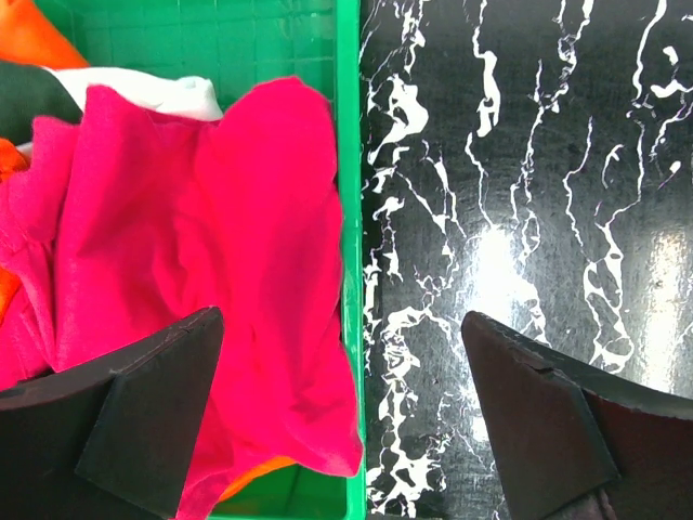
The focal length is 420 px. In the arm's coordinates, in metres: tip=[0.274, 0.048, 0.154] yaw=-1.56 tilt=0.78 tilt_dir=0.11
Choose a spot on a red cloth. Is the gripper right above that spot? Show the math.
Red cloth: at (145, 217)
Spot straight below the gripper: (358, 285)
Offset right in the picture ≈ -0.100 m
Offset up in the picture ≈ 0.036 m
Picture right, in the arm's axes = (cos(yaw), sin(yaw)) = (cos(-1.56), sin(-1.56)) = (0.011, -1.000)
Picture up, in the arm's axes = (-sin(yaw), cos(yaw)) = (1.000, 0.011)
Move = offset right · picture right + offset up · picture up = -0.100 · (0.011, -1.000) + 0.036 · (1.000, 0.011) = (0.035, 0.100) m
Goal = tip + move = (0.274, 0.048) + (0.035, 0.100) = (0.309, 0.148) m
Length of the move = √(0.035² + 0.100²) = 0.106 m
Lined up (within 0.02 m)? 0.106 ≥ 0.02, so no
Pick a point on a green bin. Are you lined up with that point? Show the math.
Green bin: at (239, 43)
Spot straight below the gripper: (358, 285)
Offset right in the picture ≈ -0.085 m
Offset up in the picture ≈ 0.153 m
Picture right, in the arm's axes = (cos(yaw), sin(yaw)) = (cos(-1.56), sin(-1.56)) = (0.011, -1.000)
Picture up, in the arm's axes = (-sin(yaw), cos(yaw)) = (1.000, 0.011)
Move = offset right · picture right + offset up · picture up = -0.085 · (0.011, -1.000) + 0.153 · (1.000, 0.011) = (0.152, 0.087) m
Goal = tip + move = (0.274, 0.048) + (0.152, 0.087) = (0.426, 0.135) m
Length of the move = √(0.152² + 0.087²) = 0.175 m
Lined up (within 0.02 m)? 0.175 ≥ 0.02, so no
